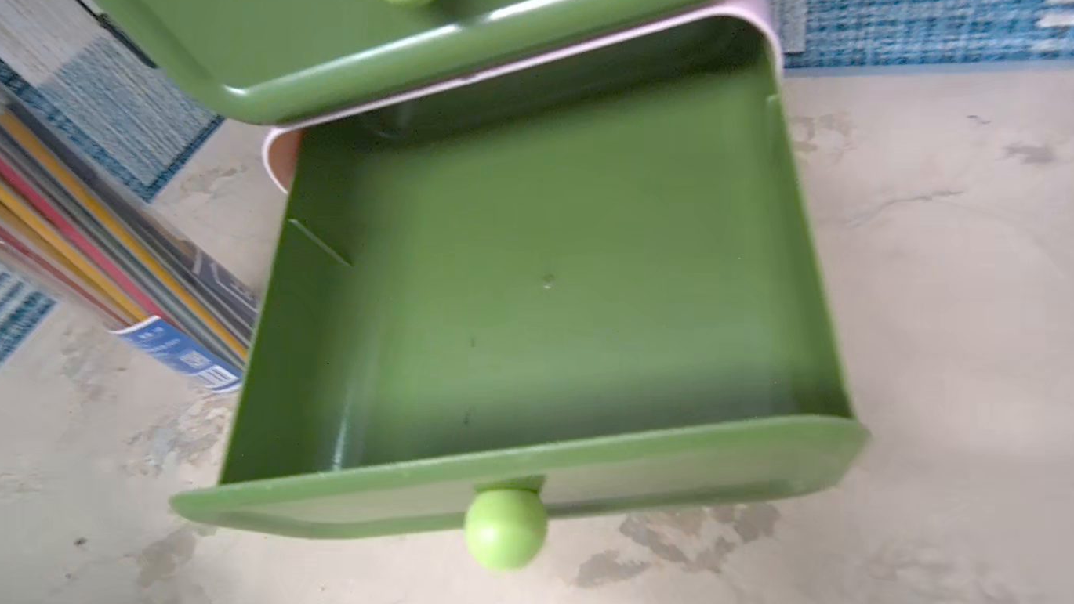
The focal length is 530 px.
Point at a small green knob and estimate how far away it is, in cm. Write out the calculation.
Position in the image: (506, 514)
Endpoints: (465, 529), (546, 529)
Apparent size = 546 - 465 = 81 px
Physical size ≈ 2.3 cm
Distance from the camera = focal length × physical size / apparent size = 530 × 2.3 / 81 = 15.0 cm
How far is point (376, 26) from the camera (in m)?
0.165
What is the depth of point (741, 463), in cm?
13.2
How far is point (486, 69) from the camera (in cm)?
17.7
